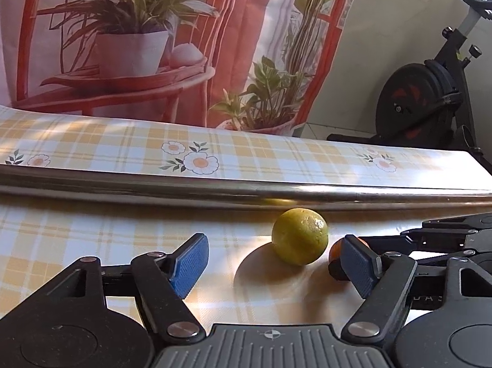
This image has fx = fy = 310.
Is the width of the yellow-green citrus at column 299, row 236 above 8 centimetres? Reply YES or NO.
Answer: NO
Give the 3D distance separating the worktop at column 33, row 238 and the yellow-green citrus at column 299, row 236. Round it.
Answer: 22 centimetres
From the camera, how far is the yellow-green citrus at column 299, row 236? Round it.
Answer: 23 centimetres
